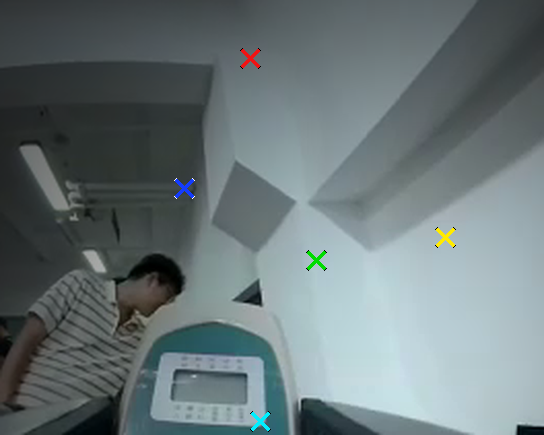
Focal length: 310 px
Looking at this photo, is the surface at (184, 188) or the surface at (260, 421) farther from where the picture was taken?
The surface at (184, 188)
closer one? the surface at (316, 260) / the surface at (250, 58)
The surface at (316, 260)
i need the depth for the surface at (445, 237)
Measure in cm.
Around 63 centimeters
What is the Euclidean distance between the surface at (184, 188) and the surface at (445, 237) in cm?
Around 290 centimeters
